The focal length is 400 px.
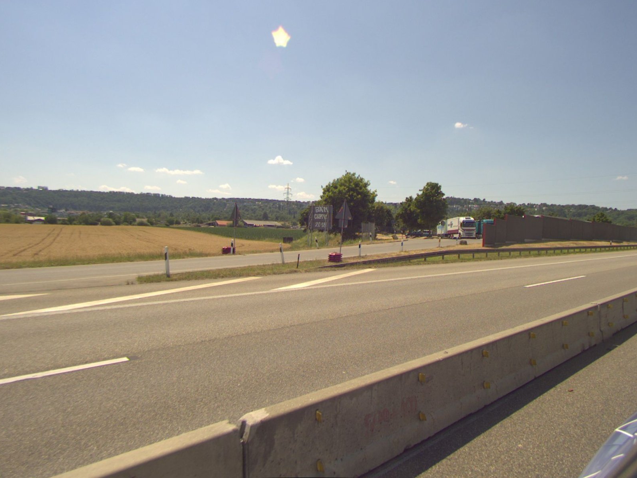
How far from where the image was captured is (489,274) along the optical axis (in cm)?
1634

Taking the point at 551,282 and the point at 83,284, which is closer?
the point at 83,284

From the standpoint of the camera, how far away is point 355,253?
29078 mm

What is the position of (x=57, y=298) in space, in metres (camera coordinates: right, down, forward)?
(-6.14, 1.35, 9.21)

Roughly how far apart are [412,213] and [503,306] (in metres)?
70.8

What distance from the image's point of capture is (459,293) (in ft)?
34.6

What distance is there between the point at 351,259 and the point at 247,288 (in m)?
13.4

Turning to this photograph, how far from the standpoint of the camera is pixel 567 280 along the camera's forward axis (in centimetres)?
1399

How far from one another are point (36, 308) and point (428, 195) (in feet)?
202

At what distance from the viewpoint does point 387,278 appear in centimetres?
1431

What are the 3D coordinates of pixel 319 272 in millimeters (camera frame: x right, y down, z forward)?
(44, 1332, 16489)

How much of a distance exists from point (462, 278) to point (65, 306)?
1240cm

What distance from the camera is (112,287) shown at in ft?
36.8

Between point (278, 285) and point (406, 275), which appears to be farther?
point (406, 275)

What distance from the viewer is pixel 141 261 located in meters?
20.3

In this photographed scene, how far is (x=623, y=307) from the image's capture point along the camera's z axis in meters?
6.69

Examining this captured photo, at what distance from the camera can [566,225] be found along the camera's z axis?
60398 mm

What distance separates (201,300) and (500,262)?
20332mm

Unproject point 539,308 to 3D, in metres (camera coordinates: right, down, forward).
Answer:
(4.68, 1.41, 8.48)

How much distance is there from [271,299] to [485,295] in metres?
5.50

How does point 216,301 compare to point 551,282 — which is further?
point 551,282

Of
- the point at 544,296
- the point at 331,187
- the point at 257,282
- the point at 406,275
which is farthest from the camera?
the point at 331,187

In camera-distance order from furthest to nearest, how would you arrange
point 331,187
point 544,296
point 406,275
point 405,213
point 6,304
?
1. point 405,213
2. point 331,187
3. point 406,275
4. point 544,296
5. point 6,304
